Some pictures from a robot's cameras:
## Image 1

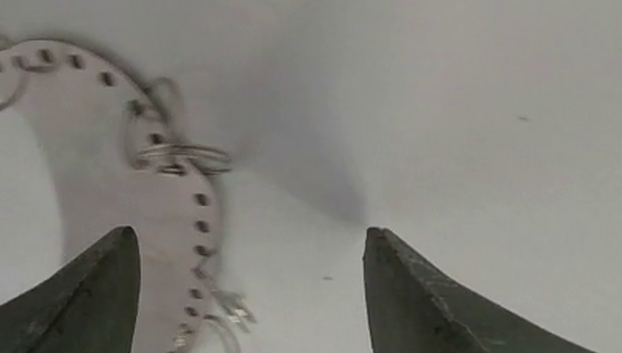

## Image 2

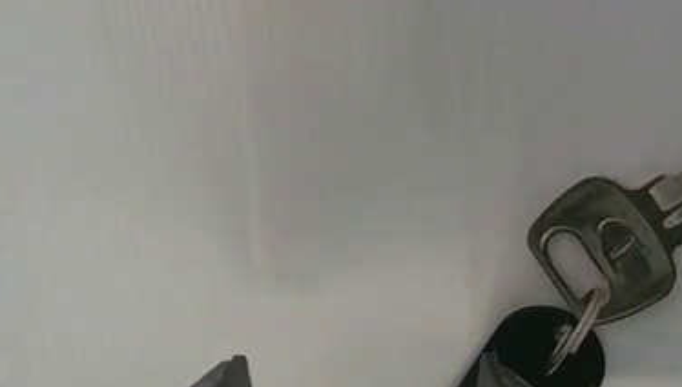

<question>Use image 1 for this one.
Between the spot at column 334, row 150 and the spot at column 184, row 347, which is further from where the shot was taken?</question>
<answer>spot at column 184, row 347</answer>
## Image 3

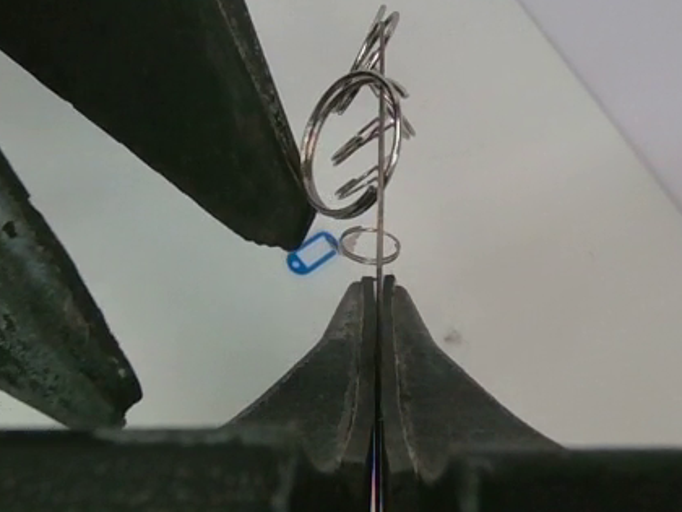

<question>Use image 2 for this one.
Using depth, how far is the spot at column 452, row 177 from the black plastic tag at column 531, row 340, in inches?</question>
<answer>1.3</answer>
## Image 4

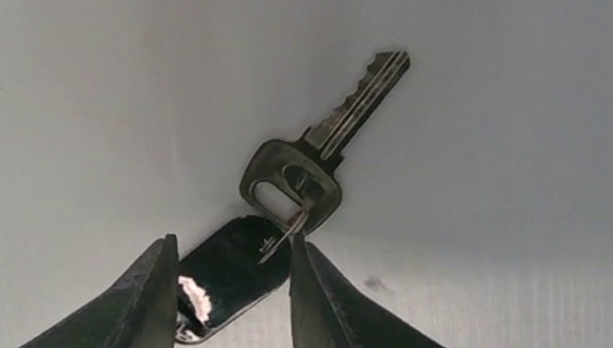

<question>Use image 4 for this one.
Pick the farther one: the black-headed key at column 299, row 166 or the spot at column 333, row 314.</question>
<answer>black-headed key at column 299, row 166</answer>
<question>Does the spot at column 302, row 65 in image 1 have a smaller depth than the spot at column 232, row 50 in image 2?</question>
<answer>Yes</answer>
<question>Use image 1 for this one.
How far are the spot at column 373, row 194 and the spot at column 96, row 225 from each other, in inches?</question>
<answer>3.5</answer>
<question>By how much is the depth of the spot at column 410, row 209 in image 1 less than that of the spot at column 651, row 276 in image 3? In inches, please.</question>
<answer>22.0</answer>
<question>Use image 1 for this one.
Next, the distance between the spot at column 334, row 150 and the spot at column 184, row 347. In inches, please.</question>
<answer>4.1</answer>
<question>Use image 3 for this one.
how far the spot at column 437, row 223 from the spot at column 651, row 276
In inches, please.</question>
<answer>10.1</answer>
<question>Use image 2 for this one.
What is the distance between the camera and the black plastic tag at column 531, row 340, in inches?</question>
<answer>5.7</answer>
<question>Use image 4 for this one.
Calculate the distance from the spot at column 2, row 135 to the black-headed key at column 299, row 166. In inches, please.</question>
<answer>3.3</answer>
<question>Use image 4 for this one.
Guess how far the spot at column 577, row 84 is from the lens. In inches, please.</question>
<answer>5.8</answer>
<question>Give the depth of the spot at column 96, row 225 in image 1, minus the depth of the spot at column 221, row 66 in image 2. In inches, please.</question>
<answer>1.4</answer>
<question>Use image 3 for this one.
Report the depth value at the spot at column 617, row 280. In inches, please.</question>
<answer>26.9</answer>
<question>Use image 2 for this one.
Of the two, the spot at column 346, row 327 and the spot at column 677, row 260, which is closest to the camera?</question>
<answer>spot at column 677, row 260</answer>
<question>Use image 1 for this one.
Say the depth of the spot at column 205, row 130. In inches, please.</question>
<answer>6.2</answer>
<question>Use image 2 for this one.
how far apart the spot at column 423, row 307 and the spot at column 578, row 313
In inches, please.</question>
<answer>1.2</answer>
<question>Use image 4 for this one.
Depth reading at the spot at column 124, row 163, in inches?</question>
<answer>6.5</answer>
